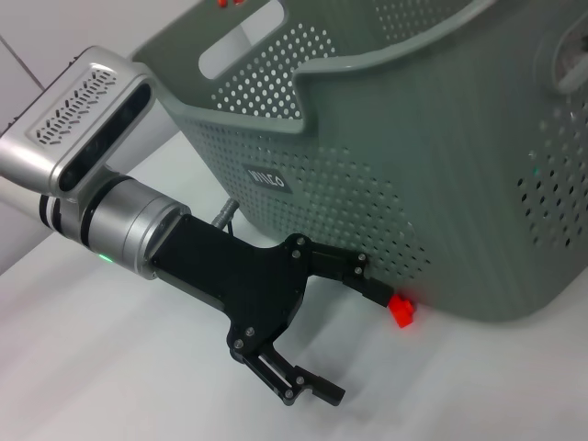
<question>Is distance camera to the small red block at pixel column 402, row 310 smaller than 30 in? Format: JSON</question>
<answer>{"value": true}</answer>
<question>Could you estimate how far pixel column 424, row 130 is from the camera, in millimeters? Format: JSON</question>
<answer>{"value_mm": 246}</answer>
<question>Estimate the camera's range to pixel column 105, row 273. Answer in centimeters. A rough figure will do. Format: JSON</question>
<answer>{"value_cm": 65}</answer>
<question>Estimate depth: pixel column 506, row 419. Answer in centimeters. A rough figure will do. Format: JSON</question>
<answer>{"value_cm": 30}</answer>
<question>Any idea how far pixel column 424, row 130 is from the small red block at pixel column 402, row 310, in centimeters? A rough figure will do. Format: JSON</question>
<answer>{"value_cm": 16}</answer>
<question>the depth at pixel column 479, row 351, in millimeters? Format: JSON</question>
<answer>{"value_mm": 337}</answer>
